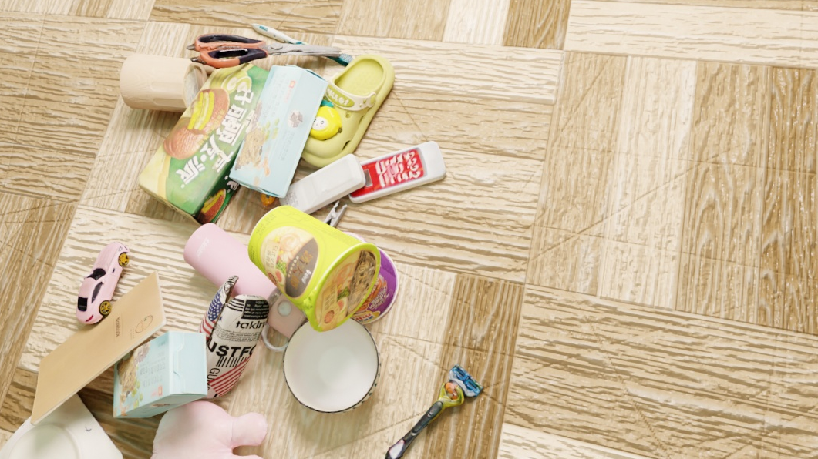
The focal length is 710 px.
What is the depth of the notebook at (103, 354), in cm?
93.6
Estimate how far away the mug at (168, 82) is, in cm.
107.5
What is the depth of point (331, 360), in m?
0.82
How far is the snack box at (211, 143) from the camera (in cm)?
102.3
